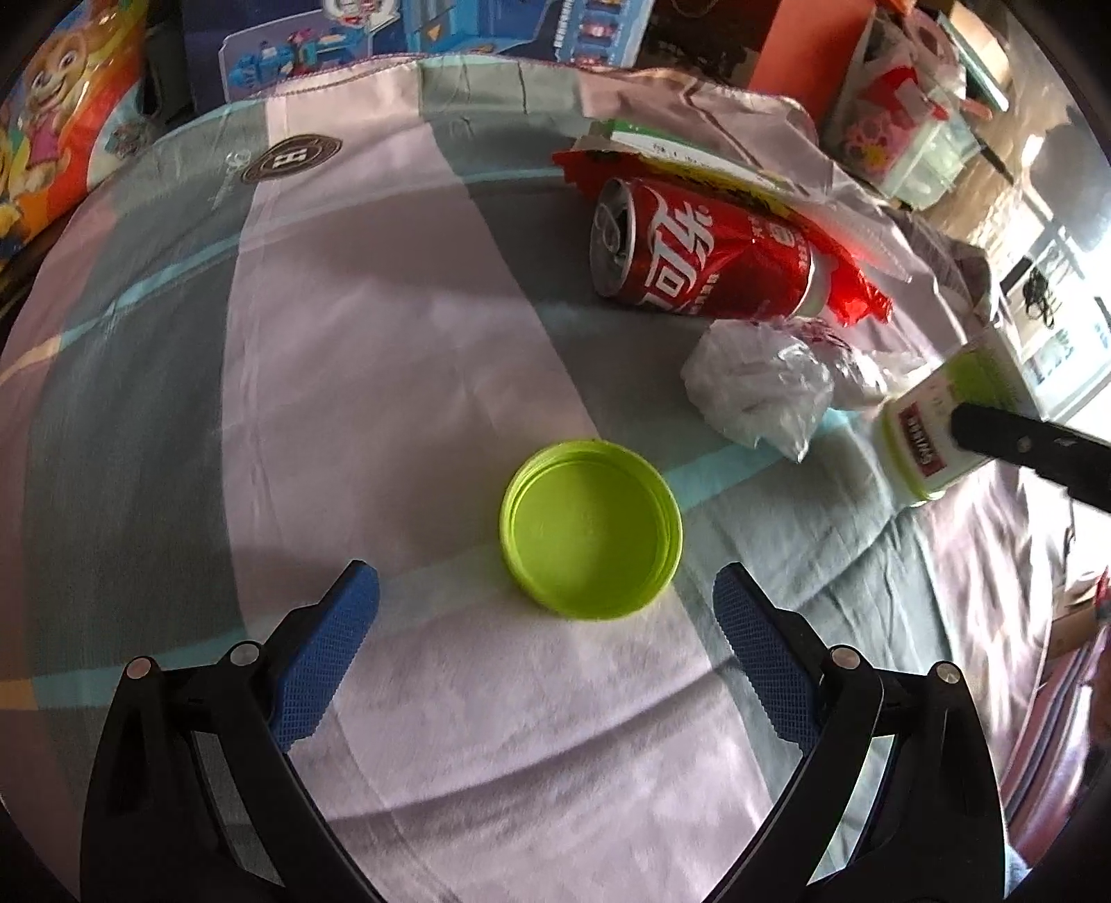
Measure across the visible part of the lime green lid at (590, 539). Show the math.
True span ≈ 5.6 cm
Endpoints: (590, 440), (590, 618)
Apparent span = 618 - 440 = 178 px
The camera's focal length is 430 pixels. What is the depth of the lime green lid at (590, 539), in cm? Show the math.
Distance = focal length × true span / apparent span = 430 × 5.6 / 178 = 13.5 cm
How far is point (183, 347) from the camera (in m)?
0.139
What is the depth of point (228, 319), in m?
0.148
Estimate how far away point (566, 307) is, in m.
0.176
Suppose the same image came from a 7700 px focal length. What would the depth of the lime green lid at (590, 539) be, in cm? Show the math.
Distance = focal length × true span / apparent span = 7700 × 5.6 / 178 = 242.2 cm
